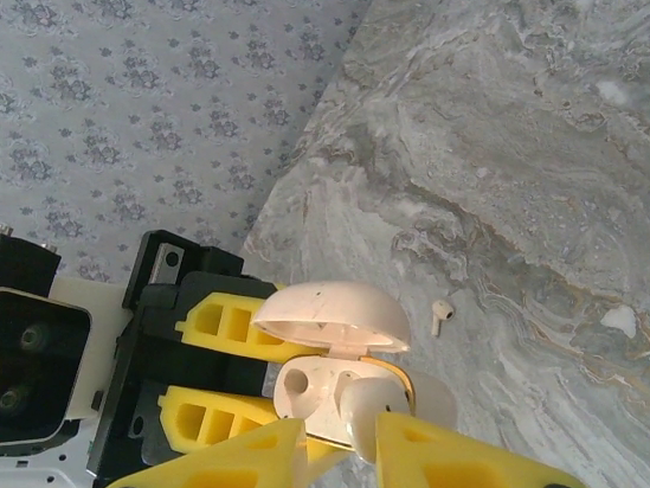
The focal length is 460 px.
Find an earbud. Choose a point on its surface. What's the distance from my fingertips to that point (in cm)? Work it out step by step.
Where the fingertips would meet: at (341, 437), depth ≈ 9.4 cm
Earbud: at (366, 397), depth ≈ 11.4 cm
Ahead = object depth - fingertip depth = 11.4 - 9.4 = 2.0 cm
Right of the fingertips ≈ 0.6 cm
Down from the fingertips ≈ -0.2 cm
Distance = sqrt(ahead^2 + right^2 + down^2) = sqrt(2.0^2 + 0.6^2 + (-0.2)^2) = 2.1 cm
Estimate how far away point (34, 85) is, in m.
0.56
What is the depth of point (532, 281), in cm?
34.5
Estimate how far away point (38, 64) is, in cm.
55.4
